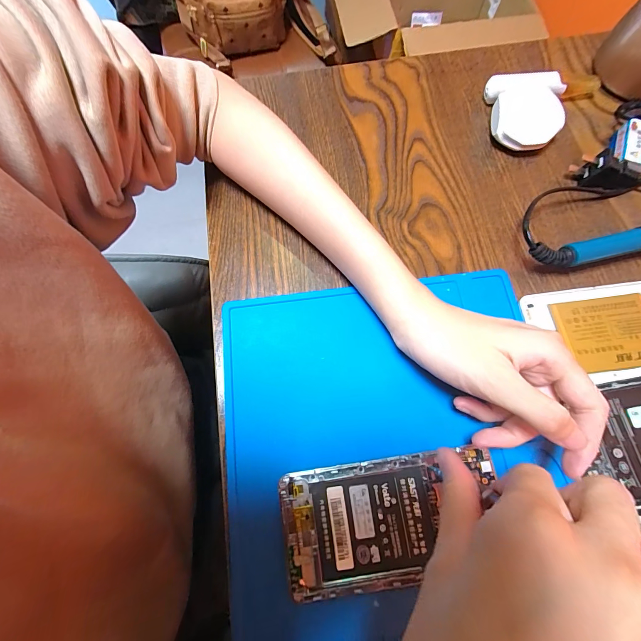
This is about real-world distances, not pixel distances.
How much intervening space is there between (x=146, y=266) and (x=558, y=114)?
1.659ft

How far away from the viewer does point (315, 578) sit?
7.40 inches

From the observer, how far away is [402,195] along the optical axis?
277mm

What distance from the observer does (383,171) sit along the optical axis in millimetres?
286

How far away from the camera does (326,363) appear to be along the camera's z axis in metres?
0.238

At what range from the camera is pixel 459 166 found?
28.5 centimetres

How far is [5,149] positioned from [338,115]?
26.0 centimetres

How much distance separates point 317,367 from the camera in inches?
9.35

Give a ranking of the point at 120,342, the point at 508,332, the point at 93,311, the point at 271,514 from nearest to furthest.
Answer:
the point at 508,332 < the point at 271,514 < the point at 93,311 < the point at 120,342

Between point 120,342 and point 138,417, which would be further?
point 138,417

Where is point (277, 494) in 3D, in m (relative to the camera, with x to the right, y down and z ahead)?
(-0.029, 0.115, 0.205)

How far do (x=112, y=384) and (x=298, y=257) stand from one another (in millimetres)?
190

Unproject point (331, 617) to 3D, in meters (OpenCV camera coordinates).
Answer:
(0.006, 0.178, 0.186)

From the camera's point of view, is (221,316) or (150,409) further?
(150,409)

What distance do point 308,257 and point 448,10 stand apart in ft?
2.969

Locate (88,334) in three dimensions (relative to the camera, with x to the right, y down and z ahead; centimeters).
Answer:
(-17.2, 1.0, 23.0)

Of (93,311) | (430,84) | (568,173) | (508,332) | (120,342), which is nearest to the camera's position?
(508,332)

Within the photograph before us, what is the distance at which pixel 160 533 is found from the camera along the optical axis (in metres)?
0.295

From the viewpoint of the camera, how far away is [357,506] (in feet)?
0.657

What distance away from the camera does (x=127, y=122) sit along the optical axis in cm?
18.8

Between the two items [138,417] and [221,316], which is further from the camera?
[138,417]

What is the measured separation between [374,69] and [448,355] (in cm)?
31.9

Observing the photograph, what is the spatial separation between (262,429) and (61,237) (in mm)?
172
